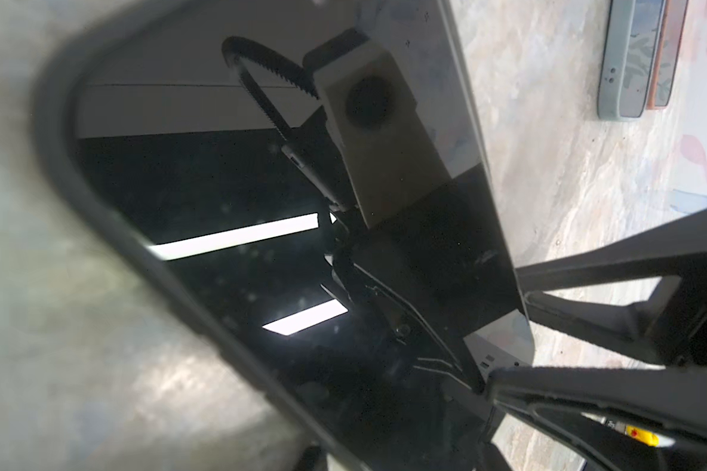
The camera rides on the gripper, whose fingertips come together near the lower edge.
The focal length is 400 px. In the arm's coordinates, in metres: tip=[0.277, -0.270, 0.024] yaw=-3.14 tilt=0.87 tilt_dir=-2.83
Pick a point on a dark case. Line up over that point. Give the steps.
Dark case: at (51, 128)
Where the gripper would land: (371, 448)
Gap right in the image ≈ -0.050 m
Gap up in the image ≈ 0.072 m
Image right, in the arm's axes = (cos(yaw), sin(yaw)) = (cos(-3.14), sin(-3.14)) = (-1.000, -0.002)
Image up, in the arm's axes = (-sin(yaw), cos(yaw)) = (0.002, -1.000)
Move = gap right · image right + gap up · image up = -0.050 · (-1.000, -0.002) + 0.072 · (0.002, -1.000) = (0.050, -0.072) m
Goal = tip + move = (0.277, -0.270) + (0.050, -0.072) = (0.327, -0.342) m
Length of the move = √(0.050² + (-0.072)²) = 0.088 m
Lined up already (within 0.02 m)? 0.088 ≥ 0.02, so no
